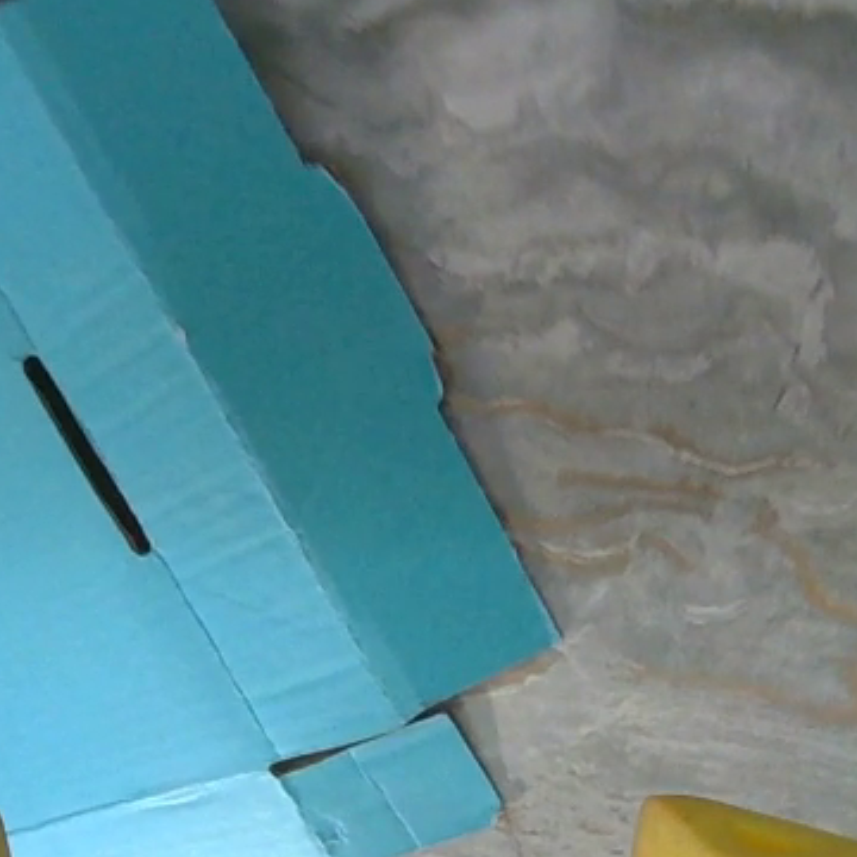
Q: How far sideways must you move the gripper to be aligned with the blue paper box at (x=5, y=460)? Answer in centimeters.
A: Left by 5.6 centimeters.
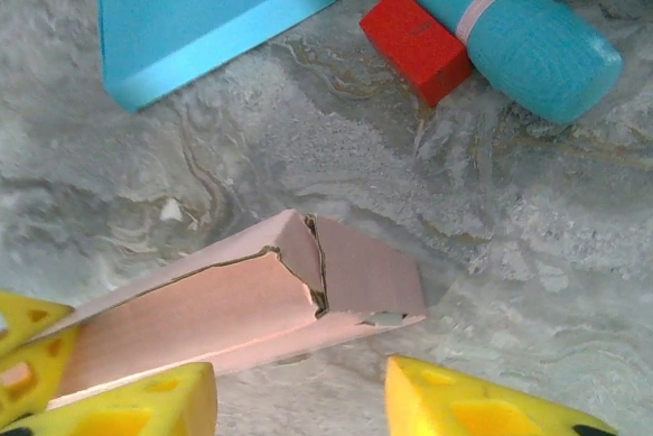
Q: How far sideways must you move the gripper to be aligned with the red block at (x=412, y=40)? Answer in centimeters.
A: Right by 6.3 centimeters.
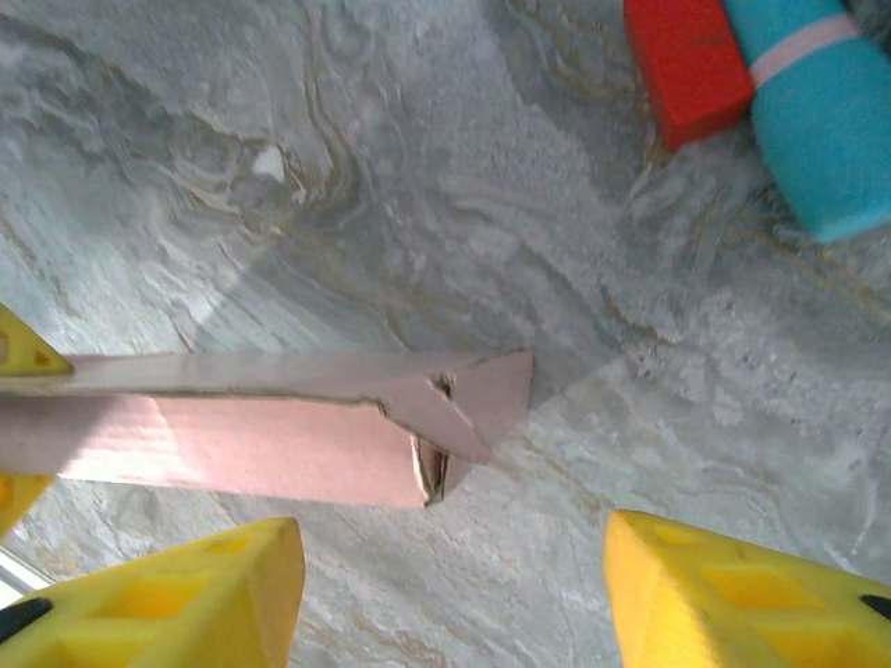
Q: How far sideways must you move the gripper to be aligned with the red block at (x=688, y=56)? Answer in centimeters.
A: Right by 9.1 centimeters.
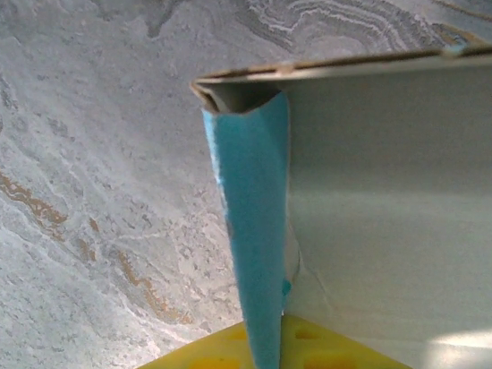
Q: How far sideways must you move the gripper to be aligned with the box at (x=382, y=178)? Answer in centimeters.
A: Right by 3.0 centimeters.
